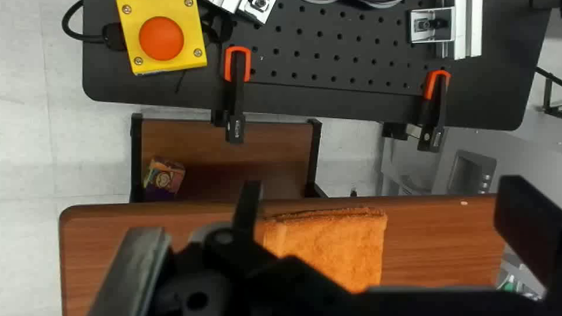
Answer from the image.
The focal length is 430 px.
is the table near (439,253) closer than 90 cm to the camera Yes.
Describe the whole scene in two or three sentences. A blurry dark gripper hangs over a wooden surface with an orange cloth on it. Beyond it is a black table with a perforated board, two orange and black clamps on its edge, and a yellow box with a round orange-red button. Between them is a brown wooden surface with a small colourful item on it, and the floor is pale grey.
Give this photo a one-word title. Workbench
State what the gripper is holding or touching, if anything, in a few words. Nothing that can be seen
